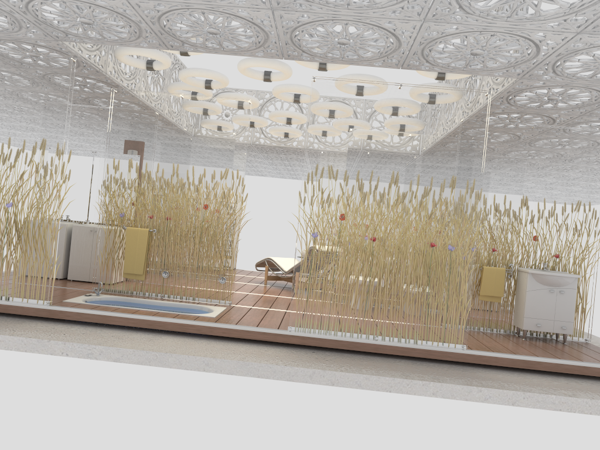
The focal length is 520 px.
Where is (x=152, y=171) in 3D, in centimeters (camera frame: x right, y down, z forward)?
(-188, -68, 661)

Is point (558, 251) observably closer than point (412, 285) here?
No

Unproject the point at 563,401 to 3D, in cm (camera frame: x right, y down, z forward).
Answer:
(227, 151, 447)

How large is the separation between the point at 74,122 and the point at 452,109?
18.7 feet

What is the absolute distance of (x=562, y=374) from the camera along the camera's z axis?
527 cm

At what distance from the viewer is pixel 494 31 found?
166 inches

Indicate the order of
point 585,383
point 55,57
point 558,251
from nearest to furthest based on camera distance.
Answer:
point 585,383 → point 55,57 → point 558,251

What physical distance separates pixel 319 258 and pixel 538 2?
290 centimetres

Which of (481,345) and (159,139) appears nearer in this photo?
(481,345)

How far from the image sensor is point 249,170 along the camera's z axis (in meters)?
17.4

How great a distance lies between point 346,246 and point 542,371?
2379 millimetres

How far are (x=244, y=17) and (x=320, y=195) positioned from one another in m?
1.82

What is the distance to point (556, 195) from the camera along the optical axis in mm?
6378

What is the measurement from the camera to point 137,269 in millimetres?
6520

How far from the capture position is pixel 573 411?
447 centimetres

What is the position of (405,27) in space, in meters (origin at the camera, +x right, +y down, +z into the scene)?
(0.88, -1.63, 4.30)

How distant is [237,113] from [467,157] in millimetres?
2910

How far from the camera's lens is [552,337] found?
250 inches

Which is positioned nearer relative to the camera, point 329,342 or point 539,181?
point 329,342

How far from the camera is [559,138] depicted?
20.9 ft

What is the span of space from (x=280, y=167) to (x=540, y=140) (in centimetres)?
972

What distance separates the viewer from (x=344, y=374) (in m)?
4.56

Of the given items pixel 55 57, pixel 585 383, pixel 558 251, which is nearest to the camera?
pixel 585 383
